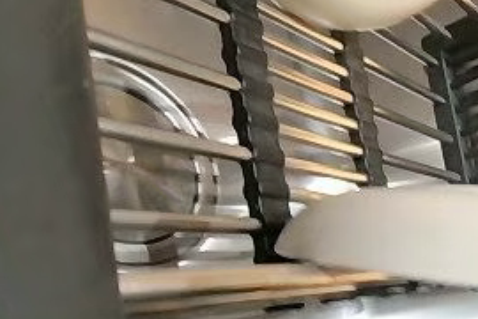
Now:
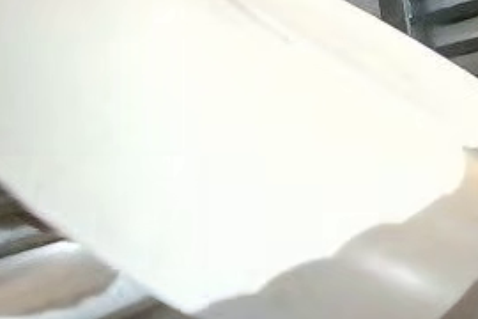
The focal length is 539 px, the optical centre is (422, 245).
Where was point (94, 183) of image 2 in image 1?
[344, 239]
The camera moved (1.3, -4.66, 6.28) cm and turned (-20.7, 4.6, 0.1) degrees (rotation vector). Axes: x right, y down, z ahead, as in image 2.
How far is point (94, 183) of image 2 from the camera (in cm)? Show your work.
In image 1: (344, 239)
Lens distortion: small
Without the rotation = (344, 239) rotated by (20.7, -4.6, -0.1) degrees = (291, 33)
Parallax in x = 291 - 94 = 197 px
Pixels from centre = 291 - 422 = -131 px
Depth = (focal length * move right - pixels from centre * move ahead) / parallax = (539 * 1.3 - (-131) * 6.28) / 197 = (700.7 - (-822.68)) / 197 = 1523.38 / 197 = 7.7 cm
